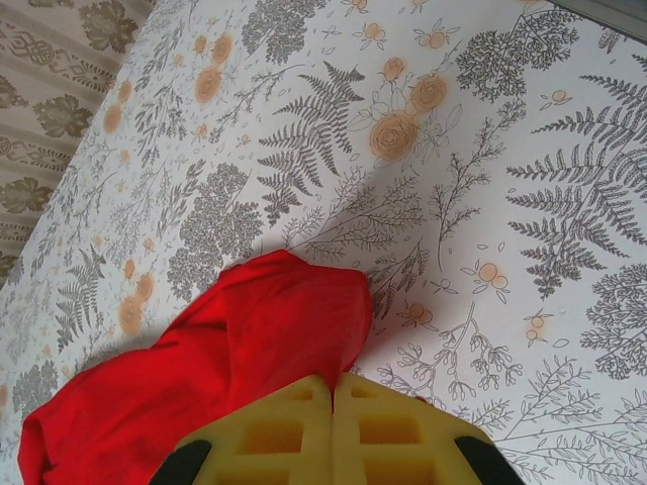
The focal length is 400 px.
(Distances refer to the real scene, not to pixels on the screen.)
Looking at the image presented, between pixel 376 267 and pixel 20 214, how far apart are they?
23.31 inches

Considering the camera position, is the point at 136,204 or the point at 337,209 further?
the point at 136,204

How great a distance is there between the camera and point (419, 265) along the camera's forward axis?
0.294m

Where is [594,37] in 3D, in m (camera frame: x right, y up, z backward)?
(0.173, 0.131, -0.251)

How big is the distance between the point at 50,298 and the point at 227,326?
15.24 inches

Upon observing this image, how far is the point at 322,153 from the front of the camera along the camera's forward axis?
0.348 meters

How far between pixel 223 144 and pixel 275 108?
0.071 metres

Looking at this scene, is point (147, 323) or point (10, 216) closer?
point (147, 323)

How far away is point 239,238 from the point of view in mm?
388

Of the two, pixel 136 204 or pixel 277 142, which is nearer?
pixel 277 142

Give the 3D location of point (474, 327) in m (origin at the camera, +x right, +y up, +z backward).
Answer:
(0.102, -0.059, -0.270)

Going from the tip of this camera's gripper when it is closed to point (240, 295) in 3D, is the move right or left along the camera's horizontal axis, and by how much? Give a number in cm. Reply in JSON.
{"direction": "left", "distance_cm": 7.4}

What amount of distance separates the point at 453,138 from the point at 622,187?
110 millimetres

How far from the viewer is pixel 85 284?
0.518 m

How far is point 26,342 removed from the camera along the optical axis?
582 millimetres

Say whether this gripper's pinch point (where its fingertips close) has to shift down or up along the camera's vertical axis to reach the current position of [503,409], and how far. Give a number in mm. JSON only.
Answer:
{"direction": "down", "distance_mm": 74}

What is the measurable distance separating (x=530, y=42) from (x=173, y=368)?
396mm

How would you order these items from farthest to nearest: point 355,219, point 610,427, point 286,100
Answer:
point 286,100
point 355,219
point 610,427

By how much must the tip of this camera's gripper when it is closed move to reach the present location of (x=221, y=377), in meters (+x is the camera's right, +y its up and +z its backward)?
(-0.091, -0.081, -0.246)

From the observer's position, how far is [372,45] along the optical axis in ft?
1.094

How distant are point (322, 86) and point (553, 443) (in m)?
0.322

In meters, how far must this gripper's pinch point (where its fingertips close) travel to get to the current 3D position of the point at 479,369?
0.207

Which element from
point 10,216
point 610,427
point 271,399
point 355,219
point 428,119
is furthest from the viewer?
point 10,216

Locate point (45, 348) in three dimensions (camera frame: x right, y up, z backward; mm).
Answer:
(-397, -150, -552)

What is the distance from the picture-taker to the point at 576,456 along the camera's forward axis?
23.4 cm

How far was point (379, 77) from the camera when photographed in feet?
1.073

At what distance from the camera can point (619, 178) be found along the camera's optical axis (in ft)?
0.777
